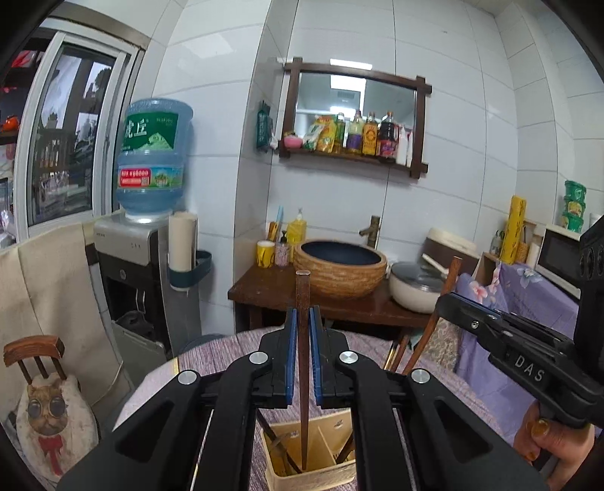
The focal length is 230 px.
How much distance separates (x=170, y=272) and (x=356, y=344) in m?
0.597

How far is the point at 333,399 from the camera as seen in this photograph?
0.064 meters

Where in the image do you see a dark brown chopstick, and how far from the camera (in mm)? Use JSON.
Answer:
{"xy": [302, 362], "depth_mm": 124}

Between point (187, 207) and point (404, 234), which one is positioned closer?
point (187, 207)

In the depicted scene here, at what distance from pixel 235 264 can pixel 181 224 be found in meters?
0.314

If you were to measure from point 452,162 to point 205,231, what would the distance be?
49.15 inches

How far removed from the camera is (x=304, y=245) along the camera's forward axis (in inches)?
39.13

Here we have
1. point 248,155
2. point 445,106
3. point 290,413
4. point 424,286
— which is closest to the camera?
point 290,413

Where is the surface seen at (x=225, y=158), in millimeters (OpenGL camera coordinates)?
(-274, 335, -740)

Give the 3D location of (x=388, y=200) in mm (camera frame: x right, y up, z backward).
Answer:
(429, 266, -1088)

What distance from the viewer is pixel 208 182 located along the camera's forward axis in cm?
77.1

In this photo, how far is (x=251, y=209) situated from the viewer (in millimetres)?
955

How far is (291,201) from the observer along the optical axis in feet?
3.782

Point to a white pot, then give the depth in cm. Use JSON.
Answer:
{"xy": [415, 291], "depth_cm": 73.1}

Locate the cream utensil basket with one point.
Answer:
(313, 474)

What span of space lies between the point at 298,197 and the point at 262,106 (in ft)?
1.613

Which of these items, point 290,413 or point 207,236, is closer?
point 290,413

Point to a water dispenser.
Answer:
(150, 181)

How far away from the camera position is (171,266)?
63.4 centimetres

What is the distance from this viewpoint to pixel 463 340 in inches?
26.46

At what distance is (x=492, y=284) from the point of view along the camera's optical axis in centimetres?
86.6

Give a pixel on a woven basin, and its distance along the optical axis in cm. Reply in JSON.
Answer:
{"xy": [339, 270], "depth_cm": 76.5}
